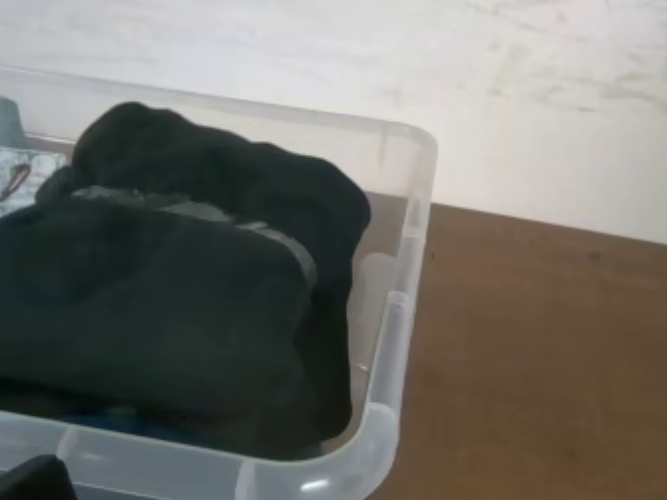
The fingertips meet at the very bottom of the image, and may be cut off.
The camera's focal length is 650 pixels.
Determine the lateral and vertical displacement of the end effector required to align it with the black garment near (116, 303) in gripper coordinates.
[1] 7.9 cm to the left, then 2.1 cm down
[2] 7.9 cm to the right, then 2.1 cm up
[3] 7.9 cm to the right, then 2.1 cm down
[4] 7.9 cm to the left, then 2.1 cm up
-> 1
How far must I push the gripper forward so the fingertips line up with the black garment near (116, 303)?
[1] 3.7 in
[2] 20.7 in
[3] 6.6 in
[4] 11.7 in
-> 1
